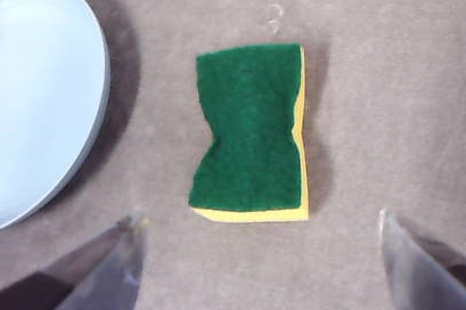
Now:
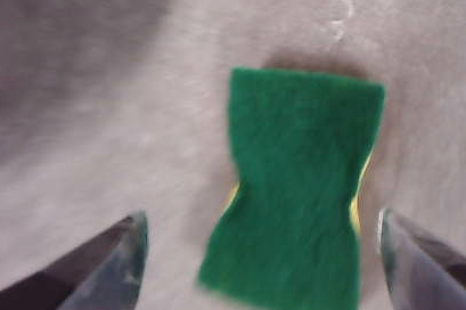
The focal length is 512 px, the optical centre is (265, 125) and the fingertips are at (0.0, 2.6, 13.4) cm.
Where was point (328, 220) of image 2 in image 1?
[273, 138]
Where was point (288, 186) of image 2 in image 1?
[242, 122]
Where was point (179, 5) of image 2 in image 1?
[162, 34]
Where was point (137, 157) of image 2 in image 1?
[144, 144]
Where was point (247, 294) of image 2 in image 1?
[224, 200]
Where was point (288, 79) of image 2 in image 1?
[233, 52]
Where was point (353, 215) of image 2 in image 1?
[294, 136]
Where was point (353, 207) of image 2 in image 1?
[294, 132]
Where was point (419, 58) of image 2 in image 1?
[333, 32]
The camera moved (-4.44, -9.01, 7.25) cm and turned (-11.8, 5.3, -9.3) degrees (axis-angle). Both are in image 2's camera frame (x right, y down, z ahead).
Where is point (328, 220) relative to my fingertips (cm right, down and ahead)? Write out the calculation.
Same point in image 1: (273, 138)
Lens distortion: small
Without the rotation = (273, 138) rotated by (11.8, -5.3, 9.3) degrees = (232, 29)
Disparity in y = 29 − 220 = -191 px
Pixels from centre = 29 − 125 = -96 px
Depth = (focal length × move down − pixels from centre × move ahead) ÷ disparity = (512 × (-9.01) − (-96) × 7.25) ÷ (-191) = (-4613.12 − (-696)) ÷ (-191) = -3917.12 ÷ (-191) = 20.5 cm
Right of the camera = (x − centre x) × depth ÷ focal length = (328 − 265) × 20.5 ÷ 512 = 2.5 cm
Down from the camera = (y − centre y) × depth ÷ focal length = (220 − 125) × 20.5 ÷ 512 = 3.8 cm
From the fingertips = (right, down, depth) − fingertips = (2.5, 3.8, 20.5) − (0.0, 2.6, 13.4) = (2.5, 1.2, 7.1) cm
Would the fingertips close on that exact spot? no
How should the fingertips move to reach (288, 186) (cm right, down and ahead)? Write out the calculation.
Same point in image 1: (242, 122)
Lens distortion: small
Without the rotation = (242, 122) rotated by (11.8, -5.3, 9.3) degrees = (203, 7)
Disparity in y = 7 − 186 = -179 px
Pixels from centre = 7 − 125 = -118 px
Depth = (focal length × move down − pixels from centre × move ahead) ÷ disparity = (512 × (-9.01) − (-118) × 7.25) ÷ (-179) = (-4613.12 − (-855.5)) ÷ (-179) = -3757.62 ÷ (-179) = 21.0 cm
Right of the camera = (x − centre x) × depth ÷ focal length = (288 − 265) × 21.0 ÷ 512 = 0.9 cm
Down from the camera = (y − centre y) × depth ÷ focal length = (186 − 125) × 21.0 ÷ 512 = 2.5 cm
From the fingertips = (right, down, depth) − fingertips = (0.9, 2.5, 21.0) − (0.0, 2.6, 13.4) = (0.9, -0.1, 7.6) cm
Would the fingertips close on that exact spot? no
